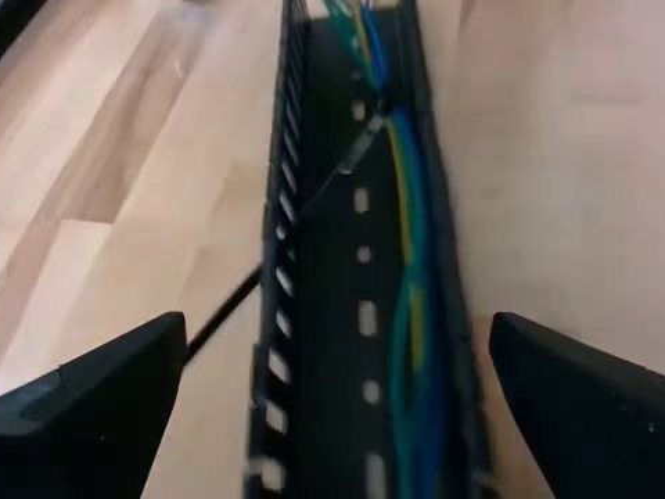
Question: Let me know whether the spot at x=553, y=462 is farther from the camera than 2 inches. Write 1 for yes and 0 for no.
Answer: 1

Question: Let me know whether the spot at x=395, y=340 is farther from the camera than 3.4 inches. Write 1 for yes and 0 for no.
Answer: 1

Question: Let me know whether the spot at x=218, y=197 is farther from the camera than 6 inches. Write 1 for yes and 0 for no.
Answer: 1

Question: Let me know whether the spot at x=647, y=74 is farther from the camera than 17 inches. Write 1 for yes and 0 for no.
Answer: 0

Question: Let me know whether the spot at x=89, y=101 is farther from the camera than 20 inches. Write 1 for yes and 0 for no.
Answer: 0

